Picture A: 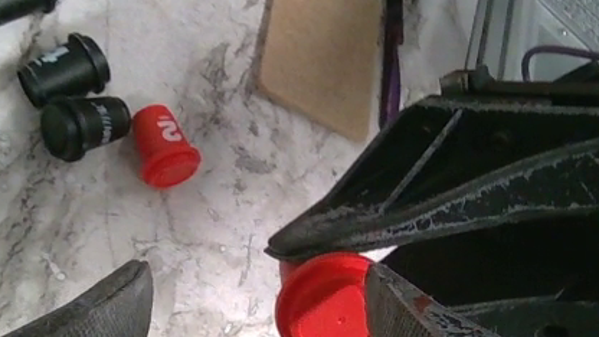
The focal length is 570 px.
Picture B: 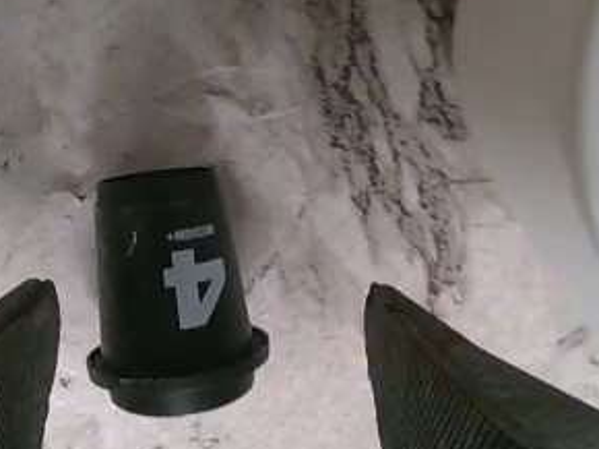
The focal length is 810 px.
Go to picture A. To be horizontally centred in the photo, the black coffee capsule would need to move right.
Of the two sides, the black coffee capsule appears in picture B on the left.
